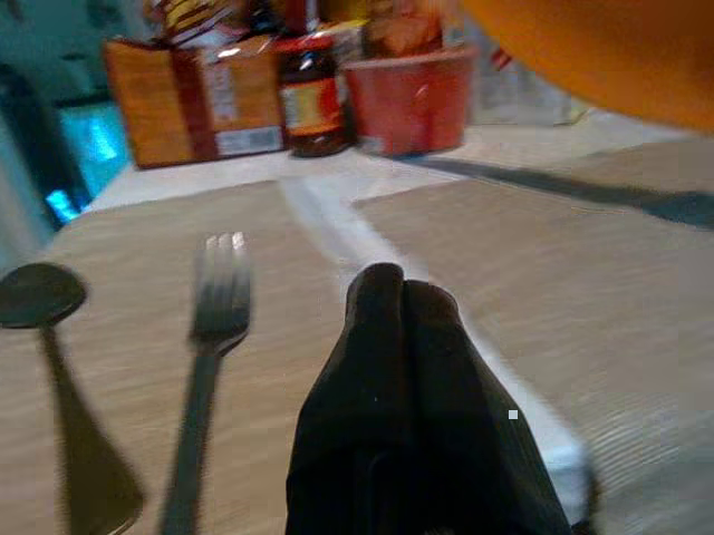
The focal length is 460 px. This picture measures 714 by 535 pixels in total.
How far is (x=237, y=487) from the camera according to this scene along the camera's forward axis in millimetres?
126

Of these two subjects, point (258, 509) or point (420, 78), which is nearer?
point (258, 509)

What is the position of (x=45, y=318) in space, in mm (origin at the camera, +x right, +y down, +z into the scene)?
(-151, 23, 210)

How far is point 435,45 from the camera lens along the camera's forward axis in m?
0.380

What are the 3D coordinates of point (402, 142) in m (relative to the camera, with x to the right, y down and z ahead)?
(0.034, -0.117, 0.416)

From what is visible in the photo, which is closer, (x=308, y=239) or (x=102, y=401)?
(x=102, y=401)

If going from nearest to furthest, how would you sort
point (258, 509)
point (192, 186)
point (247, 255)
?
point (258, 509), point (247, 255), point (192, 186)

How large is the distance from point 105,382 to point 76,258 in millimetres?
146

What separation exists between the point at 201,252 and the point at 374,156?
225 mm

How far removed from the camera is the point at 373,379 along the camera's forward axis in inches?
2.55

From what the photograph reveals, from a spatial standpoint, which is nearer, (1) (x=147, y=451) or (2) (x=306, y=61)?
(1) (x=147, y=451)

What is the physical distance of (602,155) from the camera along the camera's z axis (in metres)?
0.362

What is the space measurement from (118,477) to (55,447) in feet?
0.101

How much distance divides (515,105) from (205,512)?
0.476 metres

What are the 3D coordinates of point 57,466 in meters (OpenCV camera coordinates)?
(-0.095, 0.061, 0.138)

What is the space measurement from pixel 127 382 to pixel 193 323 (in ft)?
0.128

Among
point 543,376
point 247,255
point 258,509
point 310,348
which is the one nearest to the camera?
point 258,509

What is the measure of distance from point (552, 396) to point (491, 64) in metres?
0.418

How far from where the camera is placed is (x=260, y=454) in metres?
0.136

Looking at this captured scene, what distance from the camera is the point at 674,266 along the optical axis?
20.0 centimetres

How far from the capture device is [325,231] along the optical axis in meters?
0.283

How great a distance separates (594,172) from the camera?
32.7 centimetres

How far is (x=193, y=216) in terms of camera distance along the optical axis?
0.332 meters
